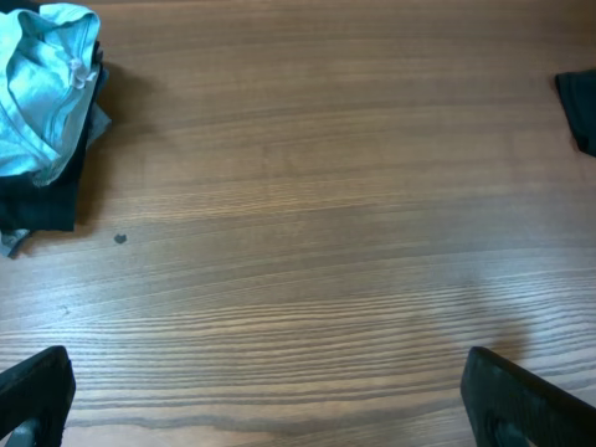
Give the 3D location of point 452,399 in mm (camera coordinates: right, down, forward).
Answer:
(183, 209, 488)

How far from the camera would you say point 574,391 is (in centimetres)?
51.2

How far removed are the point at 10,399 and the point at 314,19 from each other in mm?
697

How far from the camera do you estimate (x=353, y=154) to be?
58.2 cm

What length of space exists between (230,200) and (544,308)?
17.12 inches

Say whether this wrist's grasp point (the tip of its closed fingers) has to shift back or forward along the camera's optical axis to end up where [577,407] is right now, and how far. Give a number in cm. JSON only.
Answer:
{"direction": "back", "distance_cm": 2.7}

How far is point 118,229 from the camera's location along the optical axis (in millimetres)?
501

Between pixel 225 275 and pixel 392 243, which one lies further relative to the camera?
pixel 392 243

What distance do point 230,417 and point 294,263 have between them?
7.68 inches

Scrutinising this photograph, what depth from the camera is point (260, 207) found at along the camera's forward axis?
536 mm

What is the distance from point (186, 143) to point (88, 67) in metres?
0.154

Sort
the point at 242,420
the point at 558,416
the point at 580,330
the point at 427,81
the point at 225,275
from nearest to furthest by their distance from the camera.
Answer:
the point at 558,416 < the point at 242,420 < the point at 225,275 < the point at 580,330 < the point at 427,81

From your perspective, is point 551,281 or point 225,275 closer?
point 225,275

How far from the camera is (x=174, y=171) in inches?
21.14

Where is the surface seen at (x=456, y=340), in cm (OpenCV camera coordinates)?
(19.6, 14.6, 51.2)

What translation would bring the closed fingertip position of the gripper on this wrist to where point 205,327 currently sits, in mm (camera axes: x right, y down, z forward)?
(-104, 90, 381)

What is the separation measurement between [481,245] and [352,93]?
0.287 metres

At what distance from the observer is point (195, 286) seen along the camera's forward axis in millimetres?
491

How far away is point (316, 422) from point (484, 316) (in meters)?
0.253

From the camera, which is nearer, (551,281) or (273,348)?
(273,348)

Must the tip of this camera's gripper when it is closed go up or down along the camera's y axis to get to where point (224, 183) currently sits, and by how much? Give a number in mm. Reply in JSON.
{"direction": "up", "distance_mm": 89}

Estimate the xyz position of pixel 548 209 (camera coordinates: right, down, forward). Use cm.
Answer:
(35.5, -2.0, 59.4)

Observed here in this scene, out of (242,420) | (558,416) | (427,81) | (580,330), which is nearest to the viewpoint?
(558,416)

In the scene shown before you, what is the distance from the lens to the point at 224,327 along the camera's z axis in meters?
0.479

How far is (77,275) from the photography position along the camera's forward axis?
475mm

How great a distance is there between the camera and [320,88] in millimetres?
614

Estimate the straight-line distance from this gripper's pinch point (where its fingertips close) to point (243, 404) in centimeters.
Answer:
40.2
